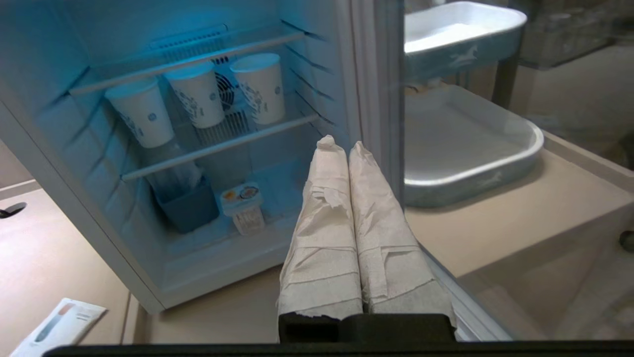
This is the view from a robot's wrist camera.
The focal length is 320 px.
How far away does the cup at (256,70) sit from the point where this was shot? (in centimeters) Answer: 43.6 cm
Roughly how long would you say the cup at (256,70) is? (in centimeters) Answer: 9.9 cm
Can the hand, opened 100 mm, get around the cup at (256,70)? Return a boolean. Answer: true
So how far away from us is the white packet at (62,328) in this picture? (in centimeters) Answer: 48.2 cm
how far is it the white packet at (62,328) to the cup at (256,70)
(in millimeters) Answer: 480 mm
